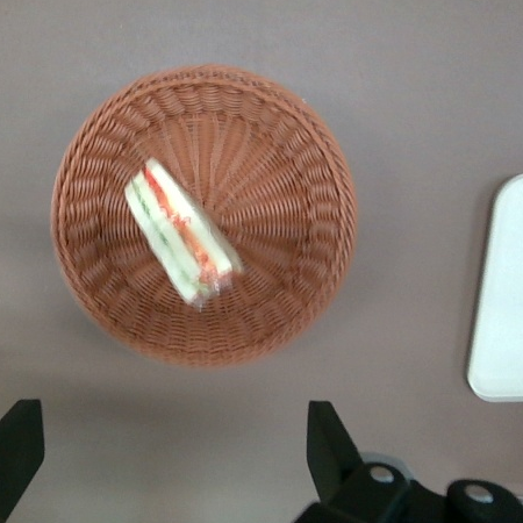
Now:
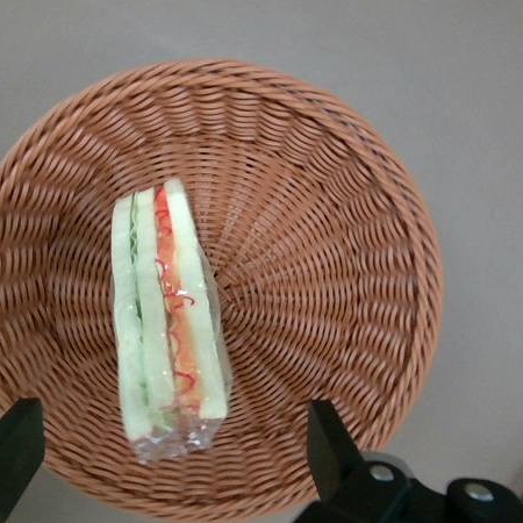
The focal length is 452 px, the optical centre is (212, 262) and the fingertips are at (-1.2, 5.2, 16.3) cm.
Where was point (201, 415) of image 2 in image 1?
[218, 271]
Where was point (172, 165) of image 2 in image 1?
[146, 151]
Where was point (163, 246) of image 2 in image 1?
[161, 199]
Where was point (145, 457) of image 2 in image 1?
[200, 302]
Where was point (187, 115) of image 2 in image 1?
[138, 118]
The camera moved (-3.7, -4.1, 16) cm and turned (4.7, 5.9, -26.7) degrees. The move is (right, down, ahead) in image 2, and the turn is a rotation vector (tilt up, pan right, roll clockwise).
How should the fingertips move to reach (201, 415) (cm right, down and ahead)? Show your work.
Same point in image 1: (218, 271)
Lens distortion: small
Without the rotation = (218, 271) rotated by (-4.7, -5.9, 26.7) degrees = (160, 298)
Disparity in y = 298 - 415 = -117 px
Pixels from centre = 298 - 262 = 36 px
Depth = (focal length * move down - pixels from centre * move ahead) / disparity = (452 * (-4.1) - 36 * 16) / (-117) = (-1853.2 - 576) / (-117) = -2429.2 / (-117) = 20.8 cm
Right of the camera = (x - centre x) * depth / focal length = (201 - 212) * 20.8 / 452 = -0.5 cm
Down from the camera = (y - centre y) * depth / focal length = (415 - 262) * 20.8 / 452 = 7.0 cm
From the fingertips = (right, down, depth) - fingertips = (-0.5, 7.0, 20.8) - (-1.2, 5.2, 16.3) = (0.7, 1.8, 4.5) cm
Is that point where the fingertips would close? no
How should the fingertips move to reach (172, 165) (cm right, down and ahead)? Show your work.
Same point in image 1: (146, 151)
Lens distortion: small
Without the rotation = (146, 151) rotated by (-4.7, -5.9, 26.7) degrees = (150, 159)
Disparity in x = 150 - 172 = -22 px
Pixels from centre = 150 - 212 = -62 px
Depth = (focal length * move right - pixels from centre * move ahead) / disparity = (452 * (-3.7) - (-62) * 16) / (-22) = (-1672.4 - (-992)) / (-22) = -680.4 / (-22) = 30.9 cm
Right of the camera = (x - centre x) * depth / focal length = (172 - 212) * 30.9 / 452 = -2.7 cm
Down from the camera = (y - centre y) * depth / focal length = (165 - 262) * 30.9 / 452 = -6.6 cm
From the fingertips = (right, down, depth) - fingertips = (-2.7, -6.6, 30.9) - (-1.2, 5.2, 16.3) = (-1.5, -11.8, 14.6) cm
Is that point where the fingertips would close? no
